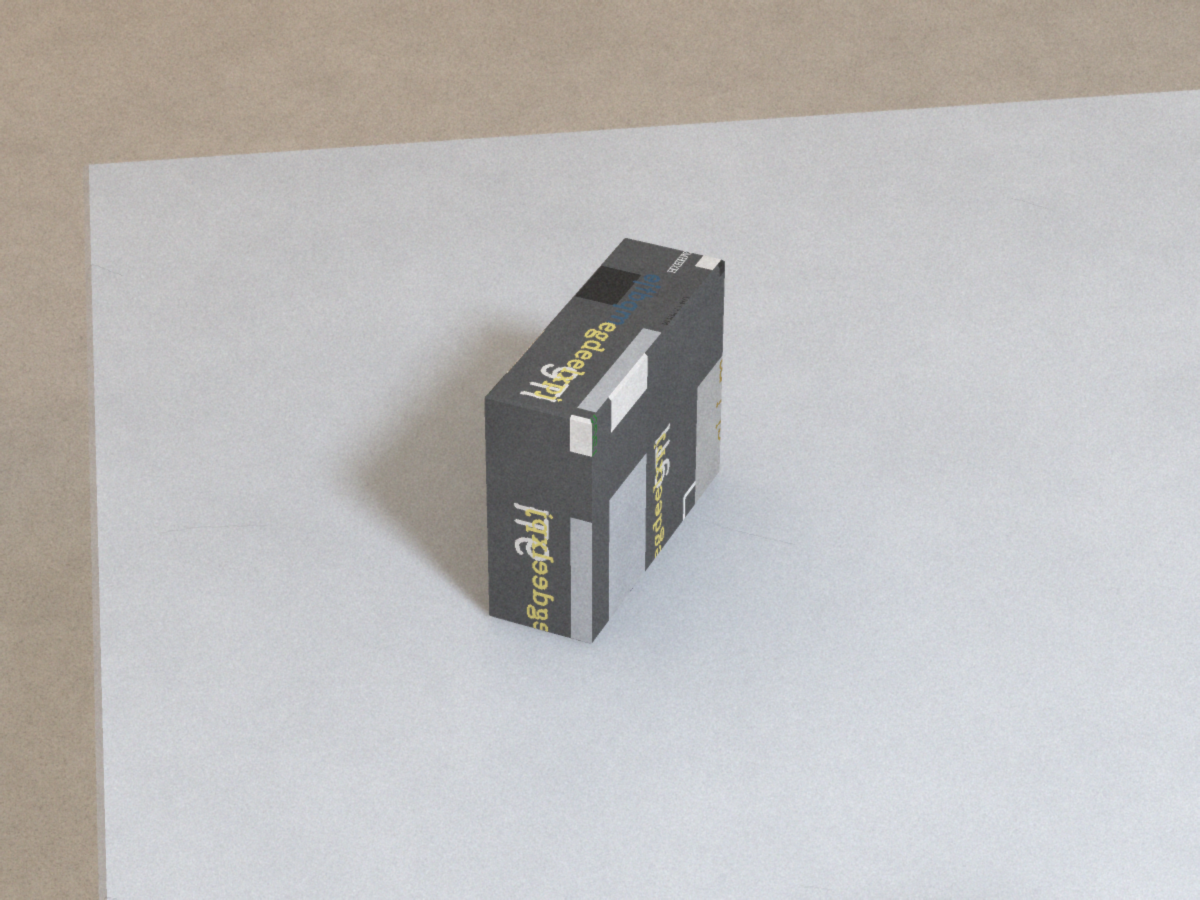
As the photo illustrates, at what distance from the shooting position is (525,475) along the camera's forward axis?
2.597 ft

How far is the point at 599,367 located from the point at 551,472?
0.096 ft

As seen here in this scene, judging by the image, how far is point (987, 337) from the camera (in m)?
0.935

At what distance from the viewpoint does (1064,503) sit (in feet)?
2.837

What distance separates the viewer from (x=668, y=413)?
32.48 inches

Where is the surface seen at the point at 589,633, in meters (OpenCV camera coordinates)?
(-0.003, 0.046, 0.810)

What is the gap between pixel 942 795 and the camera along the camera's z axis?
0.764 meters

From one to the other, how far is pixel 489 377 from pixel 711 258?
10.3cm

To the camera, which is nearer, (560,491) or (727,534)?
(560,491)

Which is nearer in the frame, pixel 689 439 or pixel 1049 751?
pixel 1049 751

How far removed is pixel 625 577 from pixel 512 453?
0.179 feet

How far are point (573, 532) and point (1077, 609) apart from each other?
0.442 feet

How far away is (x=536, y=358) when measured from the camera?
798 mm

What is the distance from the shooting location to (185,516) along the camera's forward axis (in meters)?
0.859

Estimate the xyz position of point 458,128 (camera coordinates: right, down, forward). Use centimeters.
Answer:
(-11.9, -27.0, 268.8)

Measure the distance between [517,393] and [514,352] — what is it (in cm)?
14.4

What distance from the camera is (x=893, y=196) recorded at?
3.294ft

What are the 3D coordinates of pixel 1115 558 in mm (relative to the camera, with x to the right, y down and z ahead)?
(136, 29, 844)

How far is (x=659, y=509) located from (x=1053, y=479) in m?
0.115

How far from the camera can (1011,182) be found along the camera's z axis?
1.012 meters
